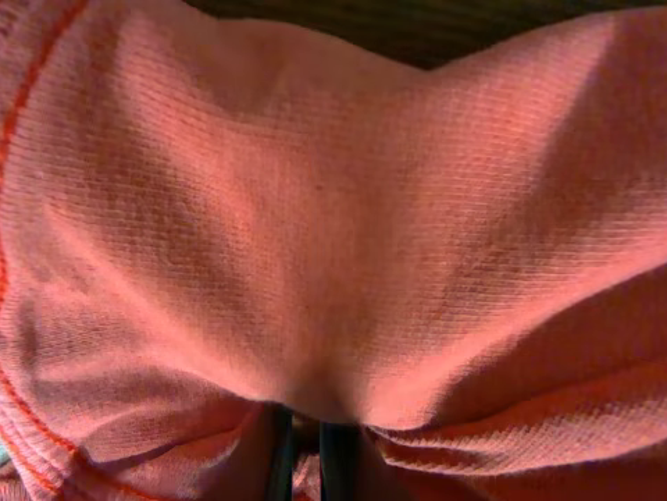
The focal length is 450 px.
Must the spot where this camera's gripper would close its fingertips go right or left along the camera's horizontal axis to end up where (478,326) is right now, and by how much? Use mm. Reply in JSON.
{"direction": "right", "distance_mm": 31}

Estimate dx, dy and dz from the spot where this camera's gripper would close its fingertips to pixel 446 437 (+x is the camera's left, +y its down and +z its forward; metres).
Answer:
(-0.030, 0.006, 0.001)

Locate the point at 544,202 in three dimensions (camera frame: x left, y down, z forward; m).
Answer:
(-0.034, -0.008, 0.076)

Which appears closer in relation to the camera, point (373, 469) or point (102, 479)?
point (373, 469)

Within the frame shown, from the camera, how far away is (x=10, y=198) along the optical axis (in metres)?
0.073

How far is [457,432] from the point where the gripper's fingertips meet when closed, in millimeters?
32

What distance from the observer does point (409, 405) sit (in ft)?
0.300

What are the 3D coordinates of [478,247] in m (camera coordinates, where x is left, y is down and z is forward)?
(-0.024, -0.001, 0.077)

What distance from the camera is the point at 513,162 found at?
74mm

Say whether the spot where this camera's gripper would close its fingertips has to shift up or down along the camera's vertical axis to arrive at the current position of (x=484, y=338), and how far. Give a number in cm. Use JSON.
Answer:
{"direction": "up", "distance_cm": 1.8}

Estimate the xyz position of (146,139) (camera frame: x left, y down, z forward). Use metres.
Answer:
(0.030, -0.018, 0.071)

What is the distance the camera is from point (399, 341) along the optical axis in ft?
0.269

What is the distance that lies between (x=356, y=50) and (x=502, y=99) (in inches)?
0.94

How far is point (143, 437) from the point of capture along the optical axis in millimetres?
103

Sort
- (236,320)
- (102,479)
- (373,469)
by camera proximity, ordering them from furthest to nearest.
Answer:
(102,479)
(236,320)
(373,469)

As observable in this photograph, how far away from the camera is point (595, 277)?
3.12 inches

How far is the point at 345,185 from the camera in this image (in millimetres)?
75

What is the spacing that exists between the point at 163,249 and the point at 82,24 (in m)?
0.037

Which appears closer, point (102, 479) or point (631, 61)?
point (631, 61)

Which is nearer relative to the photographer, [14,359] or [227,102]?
[227,102]

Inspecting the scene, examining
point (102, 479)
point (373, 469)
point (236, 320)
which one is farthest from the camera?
point (102, 479)

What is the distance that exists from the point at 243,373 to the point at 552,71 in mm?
74

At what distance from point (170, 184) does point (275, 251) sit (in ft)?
0.069

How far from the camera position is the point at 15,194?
0.239 ft

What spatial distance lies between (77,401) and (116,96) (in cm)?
6.7

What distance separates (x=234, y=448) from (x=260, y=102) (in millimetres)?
53

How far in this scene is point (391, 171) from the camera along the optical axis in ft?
0.243
